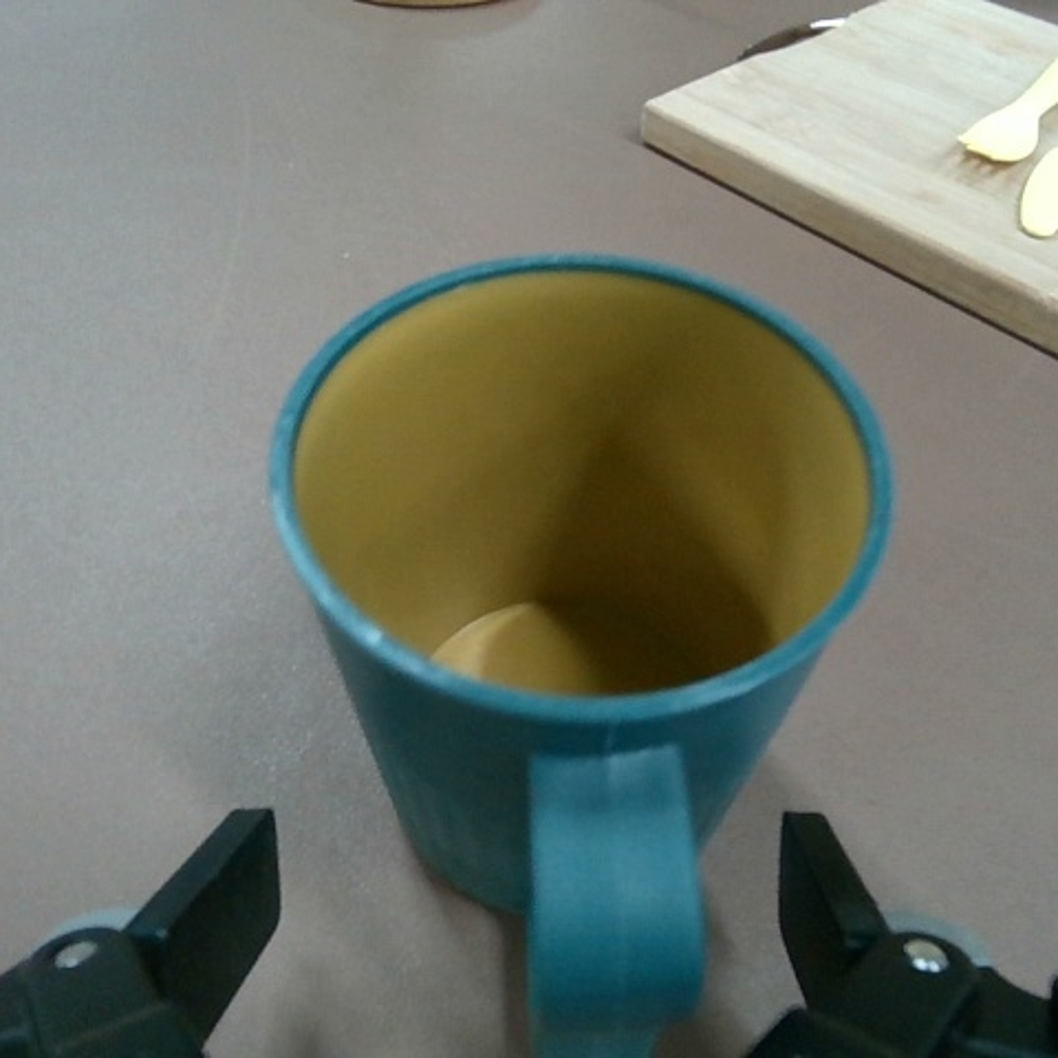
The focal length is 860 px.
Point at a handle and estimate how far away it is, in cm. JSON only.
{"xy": [616, 893], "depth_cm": 9.0}
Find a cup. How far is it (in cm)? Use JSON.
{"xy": [583, 486], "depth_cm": 17.8}
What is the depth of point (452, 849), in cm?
14.3
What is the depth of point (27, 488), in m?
0.23
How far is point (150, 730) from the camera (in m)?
0.19
